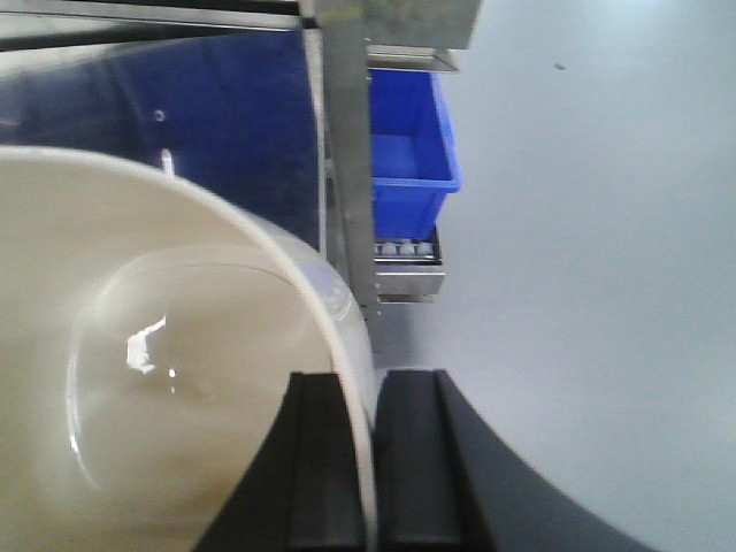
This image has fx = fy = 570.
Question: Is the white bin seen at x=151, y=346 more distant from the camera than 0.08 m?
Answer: Yes

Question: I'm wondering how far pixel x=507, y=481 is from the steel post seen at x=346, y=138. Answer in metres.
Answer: It's about 0.601 m.

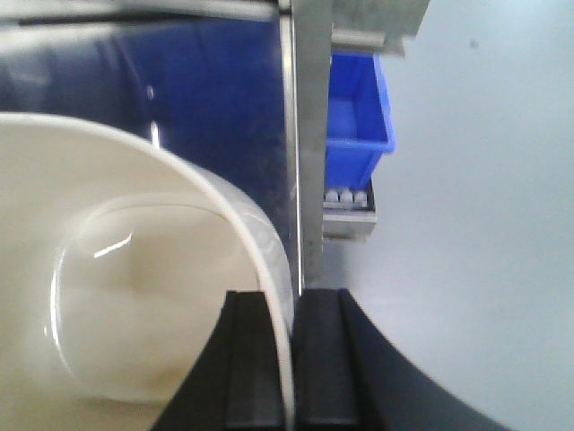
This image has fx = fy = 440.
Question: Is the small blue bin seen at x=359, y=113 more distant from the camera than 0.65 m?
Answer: Yes

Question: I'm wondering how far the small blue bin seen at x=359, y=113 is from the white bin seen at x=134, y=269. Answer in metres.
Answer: It's about 1.208 m.

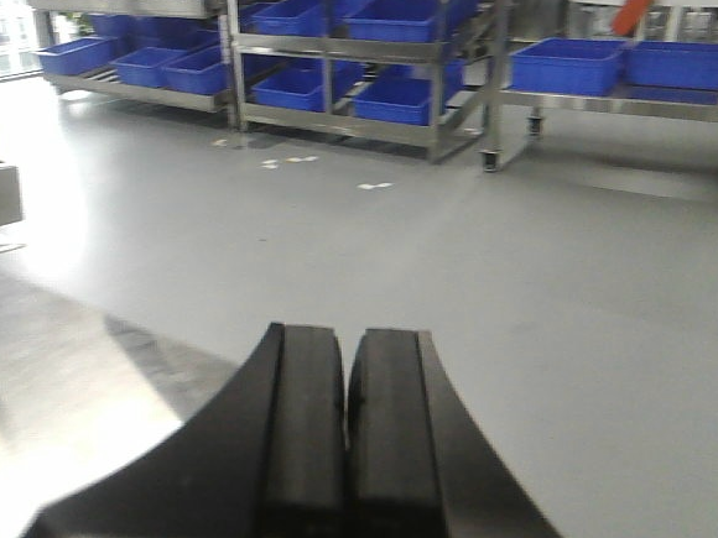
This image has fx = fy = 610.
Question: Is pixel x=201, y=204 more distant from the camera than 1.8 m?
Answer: Yes

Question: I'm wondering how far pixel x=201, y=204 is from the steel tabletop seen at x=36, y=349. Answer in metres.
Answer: It's about 2.215 m.

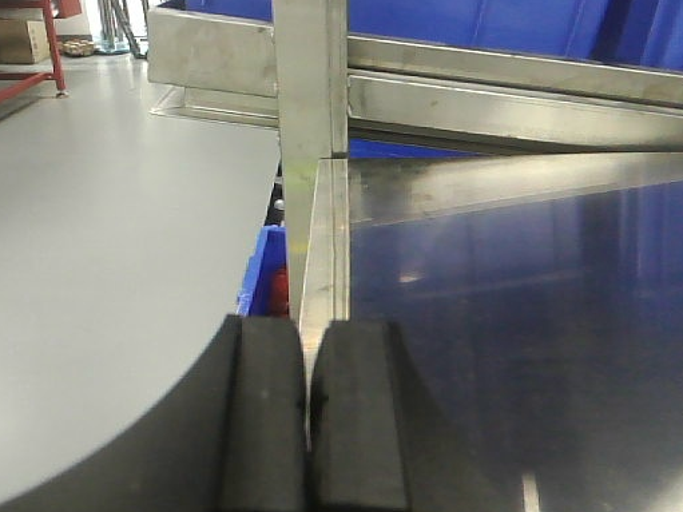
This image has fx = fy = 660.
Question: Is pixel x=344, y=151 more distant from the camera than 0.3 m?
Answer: Yes

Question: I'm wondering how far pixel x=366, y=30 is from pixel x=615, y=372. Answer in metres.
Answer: It's about 0.460 m.

